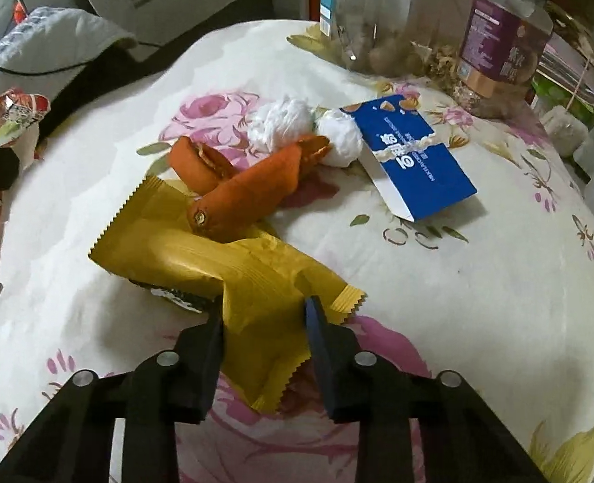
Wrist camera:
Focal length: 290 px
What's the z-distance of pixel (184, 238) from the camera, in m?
About 0.12 m.
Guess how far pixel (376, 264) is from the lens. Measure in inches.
About 6 in.
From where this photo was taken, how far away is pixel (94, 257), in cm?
About 11 cm.
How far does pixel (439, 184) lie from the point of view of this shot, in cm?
About 15 cm.
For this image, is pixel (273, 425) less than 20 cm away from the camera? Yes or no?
Yes.
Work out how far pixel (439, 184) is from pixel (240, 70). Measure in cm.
About 21 cm.
